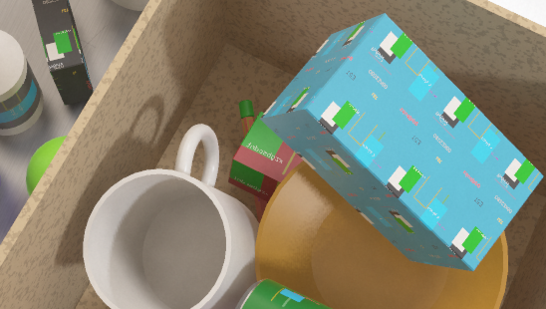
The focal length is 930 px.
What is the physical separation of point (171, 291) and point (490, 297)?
0.709 ft

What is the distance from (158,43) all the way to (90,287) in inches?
8.70

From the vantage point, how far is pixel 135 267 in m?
0.631

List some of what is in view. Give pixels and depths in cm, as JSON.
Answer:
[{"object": "mug", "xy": [171, 242], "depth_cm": 64.8}, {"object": "box", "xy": [404, 146], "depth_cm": 49.3}]

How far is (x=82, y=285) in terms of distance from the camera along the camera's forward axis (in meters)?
0.679

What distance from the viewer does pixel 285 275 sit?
1.987 feet

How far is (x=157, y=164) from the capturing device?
730 mm

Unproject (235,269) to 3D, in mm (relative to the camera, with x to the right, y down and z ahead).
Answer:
(-22, 69, 554)

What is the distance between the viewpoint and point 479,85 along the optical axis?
62.8 cm

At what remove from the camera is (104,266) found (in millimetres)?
573

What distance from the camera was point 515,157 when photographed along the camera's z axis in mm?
515

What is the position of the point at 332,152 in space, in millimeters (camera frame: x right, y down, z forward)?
(32, -1, 503)

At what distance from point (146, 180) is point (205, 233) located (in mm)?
90

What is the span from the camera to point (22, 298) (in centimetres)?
54.8

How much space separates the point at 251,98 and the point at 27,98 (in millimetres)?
176
